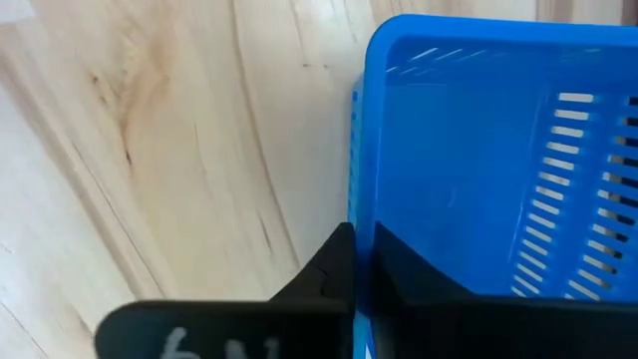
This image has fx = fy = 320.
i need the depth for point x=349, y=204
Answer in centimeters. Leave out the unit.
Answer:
14.4
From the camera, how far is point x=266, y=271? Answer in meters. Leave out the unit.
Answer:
0.149
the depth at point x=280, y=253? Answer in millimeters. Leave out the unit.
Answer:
147
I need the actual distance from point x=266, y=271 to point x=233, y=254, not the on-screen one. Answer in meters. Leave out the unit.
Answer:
0.017
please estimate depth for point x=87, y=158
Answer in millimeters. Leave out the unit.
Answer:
118
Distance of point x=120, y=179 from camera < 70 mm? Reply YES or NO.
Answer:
NO
